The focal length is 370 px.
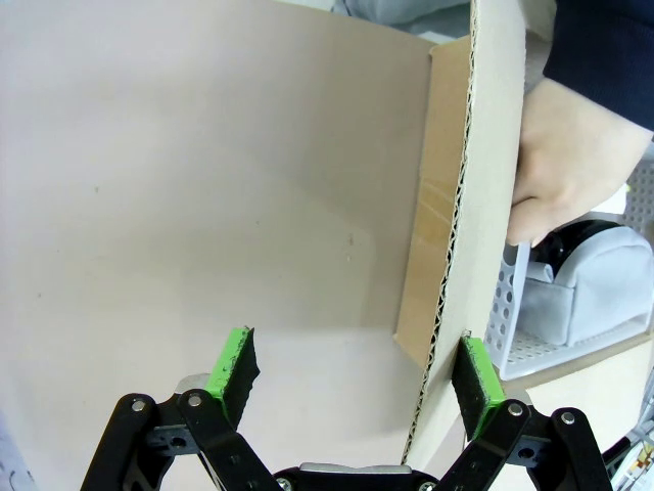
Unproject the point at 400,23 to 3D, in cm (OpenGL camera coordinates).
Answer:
(5.8, 18.3, -25.5)

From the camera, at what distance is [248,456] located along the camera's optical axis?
0.077 meters

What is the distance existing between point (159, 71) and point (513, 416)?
0.884 ft

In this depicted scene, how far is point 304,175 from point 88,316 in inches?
7.78

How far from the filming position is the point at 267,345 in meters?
0.290

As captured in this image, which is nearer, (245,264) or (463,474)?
(463,474)

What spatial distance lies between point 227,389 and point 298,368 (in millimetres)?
202

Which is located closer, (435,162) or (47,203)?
(47,203)

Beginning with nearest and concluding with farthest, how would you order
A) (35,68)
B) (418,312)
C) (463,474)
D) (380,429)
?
(463,474), (35,68), (418,312), (380,429)

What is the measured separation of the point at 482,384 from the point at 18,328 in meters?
0.323

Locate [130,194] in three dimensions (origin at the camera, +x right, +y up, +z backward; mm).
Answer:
(-137, 39, -230)

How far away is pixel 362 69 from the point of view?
25.5 cm

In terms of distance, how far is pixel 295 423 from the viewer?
12.63 inches

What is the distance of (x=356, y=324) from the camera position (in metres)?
0.310

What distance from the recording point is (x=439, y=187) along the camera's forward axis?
0.269 meters

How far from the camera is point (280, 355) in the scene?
296 millimetres

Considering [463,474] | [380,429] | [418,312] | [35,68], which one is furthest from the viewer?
[380,429]

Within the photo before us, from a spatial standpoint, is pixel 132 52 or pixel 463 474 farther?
pixel 132 52

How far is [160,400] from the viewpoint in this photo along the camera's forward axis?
27.5 cm

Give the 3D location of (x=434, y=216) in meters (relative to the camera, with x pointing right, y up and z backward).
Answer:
(0.082, 0.027, -0.277)

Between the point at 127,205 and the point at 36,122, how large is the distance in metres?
0.097

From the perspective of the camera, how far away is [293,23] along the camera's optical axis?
23.2 cm

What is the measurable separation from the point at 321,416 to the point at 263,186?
0.217 metres
